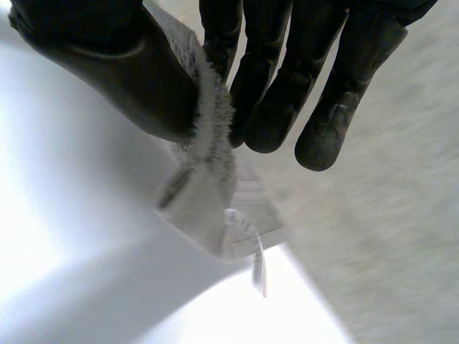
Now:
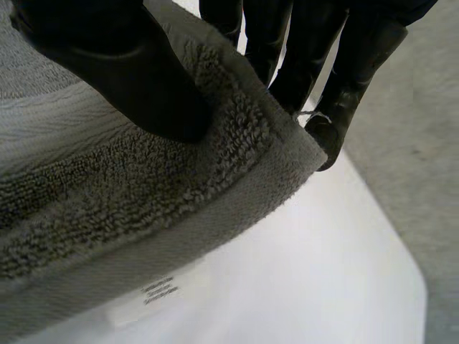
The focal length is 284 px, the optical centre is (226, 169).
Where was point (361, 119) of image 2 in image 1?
[307, 233]
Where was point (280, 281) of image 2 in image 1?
out of view
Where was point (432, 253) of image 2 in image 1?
out of view
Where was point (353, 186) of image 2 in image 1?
[306, 298]
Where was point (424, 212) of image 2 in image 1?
[372, 318]
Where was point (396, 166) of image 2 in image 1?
[341, 275]
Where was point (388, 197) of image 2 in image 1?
[339, 304]
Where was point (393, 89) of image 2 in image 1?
[328, 209]
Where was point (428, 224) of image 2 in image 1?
[377, 330]
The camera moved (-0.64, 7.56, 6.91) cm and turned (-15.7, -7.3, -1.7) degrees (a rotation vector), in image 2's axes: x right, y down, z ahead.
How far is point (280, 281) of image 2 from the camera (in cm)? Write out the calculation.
Same point in image 1: out of view, so can't triangulate
Depth by eye ≈ 29.4 cm
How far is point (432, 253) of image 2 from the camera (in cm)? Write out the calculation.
Same point in image 1: out of view, so can't triangulate
Depth by eye ≈ 54.6 cm
